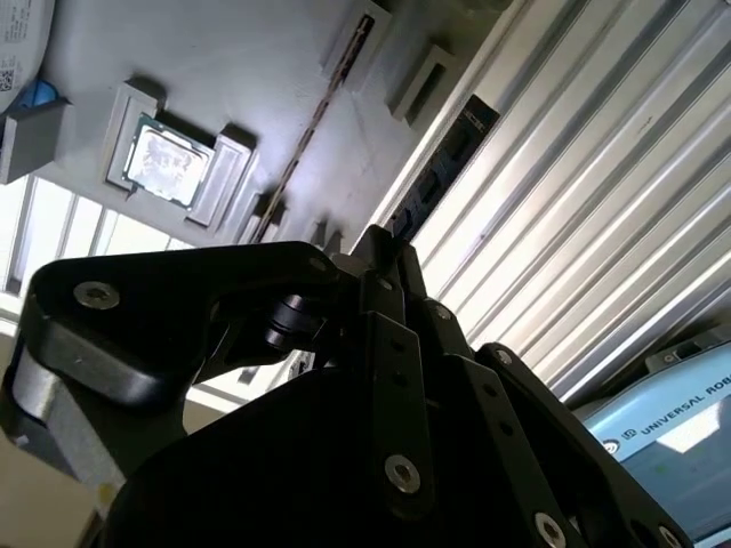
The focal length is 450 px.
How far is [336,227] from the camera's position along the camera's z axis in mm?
257

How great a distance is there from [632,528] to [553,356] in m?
0.259

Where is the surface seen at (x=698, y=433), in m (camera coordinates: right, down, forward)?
(0.237, 0.113, 0.317)

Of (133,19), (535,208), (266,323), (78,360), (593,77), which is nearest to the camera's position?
(78,360)

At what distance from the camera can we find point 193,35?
203 mm

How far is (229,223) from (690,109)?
0.251 metres

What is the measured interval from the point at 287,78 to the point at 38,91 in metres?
0.115

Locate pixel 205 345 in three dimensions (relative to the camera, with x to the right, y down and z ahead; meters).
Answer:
(-0.027, 0.012, 0.076)

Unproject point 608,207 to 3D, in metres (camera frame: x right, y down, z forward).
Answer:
(0.141, -0.038, 0.260)

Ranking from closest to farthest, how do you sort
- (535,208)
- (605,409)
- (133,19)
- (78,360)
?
(78,360) < (133,19) < (535,208) < (605,409)

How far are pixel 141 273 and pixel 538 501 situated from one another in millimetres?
75

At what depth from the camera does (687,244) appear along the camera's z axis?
0.274 metres

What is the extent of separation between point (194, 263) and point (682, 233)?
11.41 inches

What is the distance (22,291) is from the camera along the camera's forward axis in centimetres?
28.3

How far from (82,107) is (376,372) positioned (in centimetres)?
21.9

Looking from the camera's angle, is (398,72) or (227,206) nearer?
(398,72)

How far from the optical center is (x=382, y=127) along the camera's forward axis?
22.8 centimetres

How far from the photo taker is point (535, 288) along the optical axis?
28.9 centimetres

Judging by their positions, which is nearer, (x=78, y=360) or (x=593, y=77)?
(x=78, y=360)

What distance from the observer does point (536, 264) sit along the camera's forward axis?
280 mm

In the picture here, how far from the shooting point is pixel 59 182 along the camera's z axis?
0.238 meters

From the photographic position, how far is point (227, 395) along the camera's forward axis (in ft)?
1.106

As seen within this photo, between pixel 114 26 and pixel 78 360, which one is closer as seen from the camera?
pixel 78 360
